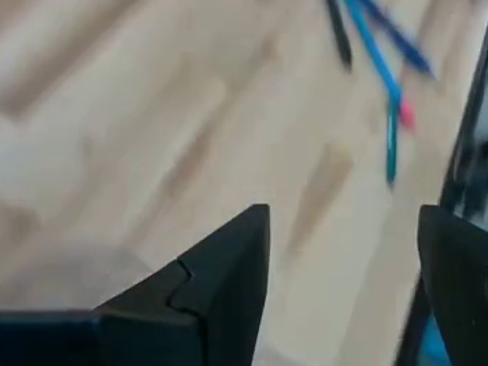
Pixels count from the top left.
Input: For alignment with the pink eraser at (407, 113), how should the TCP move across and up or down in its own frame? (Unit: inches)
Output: Right 3.3 inches / down 2.4 inches
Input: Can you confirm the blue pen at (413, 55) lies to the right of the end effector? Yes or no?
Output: Yes
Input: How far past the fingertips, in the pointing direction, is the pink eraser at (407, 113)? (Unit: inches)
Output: ~13.2 inches
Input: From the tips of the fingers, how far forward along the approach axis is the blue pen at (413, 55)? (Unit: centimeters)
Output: ~38.5 centimeters
